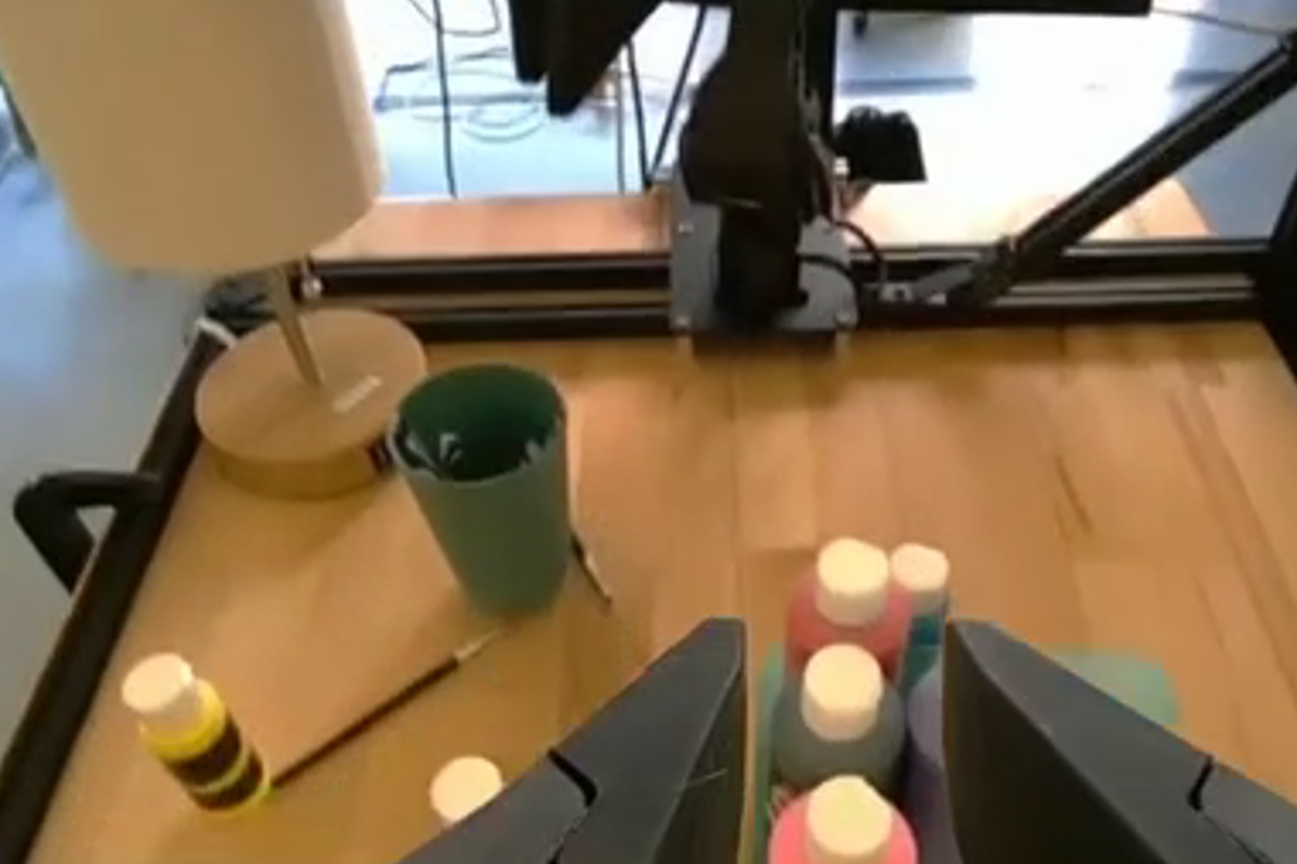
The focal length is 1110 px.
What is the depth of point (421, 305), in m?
0.765
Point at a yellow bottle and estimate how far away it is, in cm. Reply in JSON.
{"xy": [186, 722], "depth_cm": 46.6}
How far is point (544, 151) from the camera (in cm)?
236.3
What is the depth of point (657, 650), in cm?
58.6
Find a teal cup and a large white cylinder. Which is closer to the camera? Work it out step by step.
Teal cup: pixel (479, 425), depth: about 56.4 cm
Large white cylinder: pixel (168, 49), depth: about 45.7 cm
Depths: 45.7 < 56.4
Answer: large white cylinder
